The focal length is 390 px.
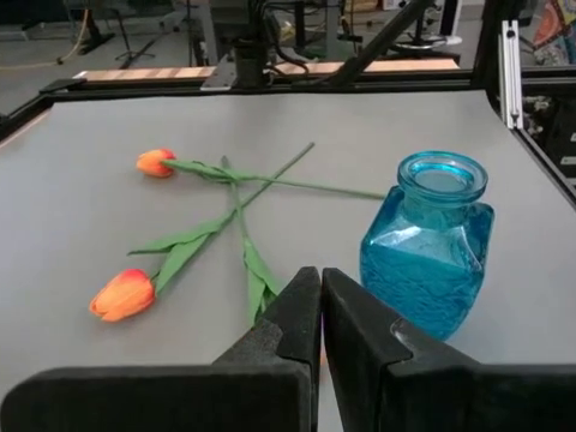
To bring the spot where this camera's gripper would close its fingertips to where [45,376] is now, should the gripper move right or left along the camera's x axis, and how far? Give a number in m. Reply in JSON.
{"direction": "left", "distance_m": 0.031}

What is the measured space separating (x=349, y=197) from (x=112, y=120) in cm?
40.8

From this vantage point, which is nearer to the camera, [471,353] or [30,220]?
[471,353]

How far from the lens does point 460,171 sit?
0.214 metres

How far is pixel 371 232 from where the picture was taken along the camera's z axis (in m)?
0.230

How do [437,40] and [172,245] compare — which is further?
[437,40]

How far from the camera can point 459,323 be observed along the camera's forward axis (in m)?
0.230

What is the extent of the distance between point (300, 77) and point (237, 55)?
11.3 centimetres

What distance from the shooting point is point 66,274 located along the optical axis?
1.126 feet

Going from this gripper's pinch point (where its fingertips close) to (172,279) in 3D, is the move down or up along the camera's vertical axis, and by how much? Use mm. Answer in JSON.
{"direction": "down", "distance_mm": 34}

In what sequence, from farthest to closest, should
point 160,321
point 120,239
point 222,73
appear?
point 222,73
point 120,239
point 160,321

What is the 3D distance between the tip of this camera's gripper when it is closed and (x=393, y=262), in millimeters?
122

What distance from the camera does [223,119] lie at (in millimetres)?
579

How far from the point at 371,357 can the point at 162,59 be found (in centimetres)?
431.2

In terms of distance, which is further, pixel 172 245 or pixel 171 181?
pixel 171 181

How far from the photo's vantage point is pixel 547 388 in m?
0.036

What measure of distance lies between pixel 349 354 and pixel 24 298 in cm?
34.5

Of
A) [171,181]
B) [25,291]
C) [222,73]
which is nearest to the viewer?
[25,291]

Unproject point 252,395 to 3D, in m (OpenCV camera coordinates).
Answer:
(-0.003, 0.017, 0.036)

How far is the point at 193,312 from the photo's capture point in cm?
30.3

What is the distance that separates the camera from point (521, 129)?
1.690ft

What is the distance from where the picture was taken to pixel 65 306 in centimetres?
31.5

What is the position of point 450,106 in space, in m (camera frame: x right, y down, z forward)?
(0.239, -0.162, 0.574)

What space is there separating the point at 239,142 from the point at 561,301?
389 mm

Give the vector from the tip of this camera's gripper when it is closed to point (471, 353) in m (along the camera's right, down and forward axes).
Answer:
(0.116, 0.074, 0.154)

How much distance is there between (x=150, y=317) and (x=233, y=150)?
0.856ft

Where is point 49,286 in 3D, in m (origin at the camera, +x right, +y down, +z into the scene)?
(-0.208, 0.061, 0.334)
